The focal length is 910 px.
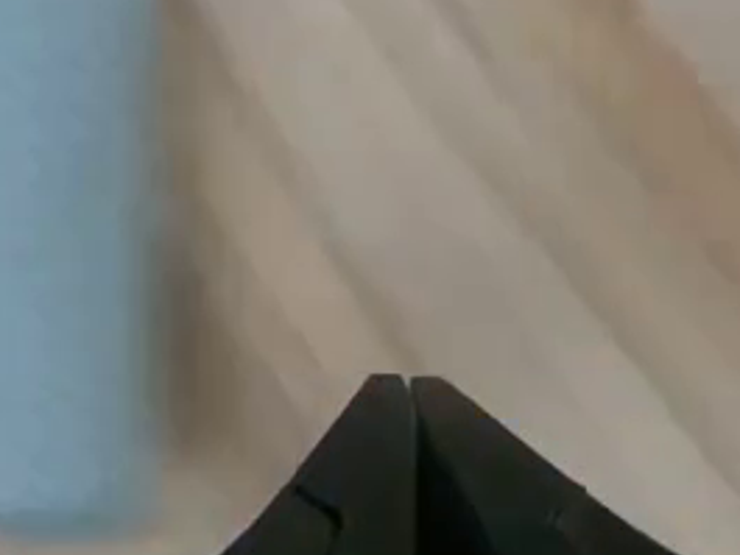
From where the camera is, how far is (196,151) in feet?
0.596

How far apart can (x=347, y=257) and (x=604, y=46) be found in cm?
6.2

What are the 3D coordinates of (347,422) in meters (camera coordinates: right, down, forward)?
(-0.002, 0.014, 0.091)

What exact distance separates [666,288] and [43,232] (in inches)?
4.96

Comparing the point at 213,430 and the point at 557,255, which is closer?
the point at 557,255

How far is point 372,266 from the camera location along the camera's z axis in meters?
0.177

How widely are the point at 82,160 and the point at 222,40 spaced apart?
3.9 cm

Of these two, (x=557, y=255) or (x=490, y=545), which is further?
(x=557, y=255)

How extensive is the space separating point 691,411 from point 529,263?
0.040 metres

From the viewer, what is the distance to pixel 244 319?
186 millimetres

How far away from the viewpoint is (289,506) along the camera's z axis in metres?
0.072

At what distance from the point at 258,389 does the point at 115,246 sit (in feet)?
0.138

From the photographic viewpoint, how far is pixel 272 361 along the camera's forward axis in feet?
0.610

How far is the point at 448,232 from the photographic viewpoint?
0.172 metres

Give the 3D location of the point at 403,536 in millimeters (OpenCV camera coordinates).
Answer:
(2, 19, 68)

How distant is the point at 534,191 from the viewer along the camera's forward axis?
16.7cm

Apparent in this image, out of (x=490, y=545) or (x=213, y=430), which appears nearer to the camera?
(x=490, y=545)

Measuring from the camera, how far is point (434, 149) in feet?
0.558

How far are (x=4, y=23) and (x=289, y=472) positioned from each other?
0.111 m

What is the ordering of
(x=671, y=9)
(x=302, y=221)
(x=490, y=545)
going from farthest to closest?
(x=302, y=221) > (x=671, y=9) > (x=490, y=545)

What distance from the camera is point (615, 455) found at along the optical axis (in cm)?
17.2

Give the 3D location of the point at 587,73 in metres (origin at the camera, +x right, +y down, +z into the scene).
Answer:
(0.039, -0.036, 0.162)

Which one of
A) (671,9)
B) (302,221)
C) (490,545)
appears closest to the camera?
(490,545)
